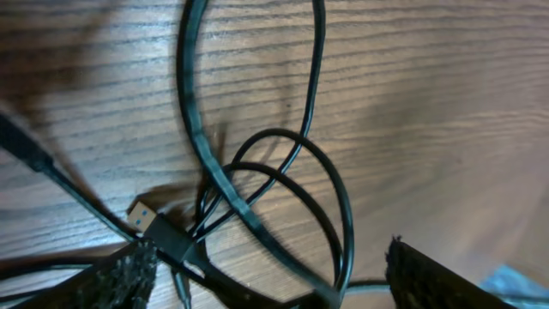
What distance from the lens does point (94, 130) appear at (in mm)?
127

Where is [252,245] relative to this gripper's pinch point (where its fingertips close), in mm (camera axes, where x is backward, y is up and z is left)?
(-113, -34, 16)

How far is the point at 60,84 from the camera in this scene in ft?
0.376

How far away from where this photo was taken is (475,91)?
30.2 centimetres

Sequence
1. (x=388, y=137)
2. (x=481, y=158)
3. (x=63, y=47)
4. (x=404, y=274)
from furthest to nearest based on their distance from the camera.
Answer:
(x=481, y=158)
(x=388, y=137)
(x=63, y=47)
(x=404, y=274)

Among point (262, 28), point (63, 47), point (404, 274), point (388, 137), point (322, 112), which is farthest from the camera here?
point (388, 137)

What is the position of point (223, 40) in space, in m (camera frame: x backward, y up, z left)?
(-0.143, 0.059, 0.027)

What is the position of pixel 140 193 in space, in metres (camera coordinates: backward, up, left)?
(-0.149, -0.020, 0.073)

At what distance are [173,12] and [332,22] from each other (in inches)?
3.79

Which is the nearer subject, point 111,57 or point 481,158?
point 111,57

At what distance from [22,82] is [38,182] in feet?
0.143

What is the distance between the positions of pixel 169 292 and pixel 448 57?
29.9 centimetres

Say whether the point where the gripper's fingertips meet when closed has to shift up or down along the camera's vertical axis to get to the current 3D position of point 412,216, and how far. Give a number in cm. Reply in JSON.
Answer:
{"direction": "down", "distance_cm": 3.9}

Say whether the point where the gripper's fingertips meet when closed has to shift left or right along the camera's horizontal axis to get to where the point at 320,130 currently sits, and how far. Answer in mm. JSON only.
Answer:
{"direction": "right", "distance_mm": 34}

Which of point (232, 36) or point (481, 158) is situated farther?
point (481, 158)

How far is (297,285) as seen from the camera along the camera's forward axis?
25.8cm

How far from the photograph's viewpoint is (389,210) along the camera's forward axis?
0.297 meters

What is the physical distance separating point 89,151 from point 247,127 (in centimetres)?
8.2

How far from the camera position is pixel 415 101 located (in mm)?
250

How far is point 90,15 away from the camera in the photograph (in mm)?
112

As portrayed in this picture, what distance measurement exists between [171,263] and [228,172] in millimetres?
63

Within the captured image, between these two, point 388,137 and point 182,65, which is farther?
point 388,137

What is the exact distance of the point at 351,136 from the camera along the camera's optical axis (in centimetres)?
22.2

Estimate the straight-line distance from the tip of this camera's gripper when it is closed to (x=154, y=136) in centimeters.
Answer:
8.8

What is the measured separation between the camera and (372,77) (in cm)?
21.1

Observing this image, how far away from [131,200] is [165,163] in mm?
26

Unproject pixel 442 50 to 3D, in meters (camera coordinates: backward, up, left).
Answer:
(-0.244, 0.093, -0.148)
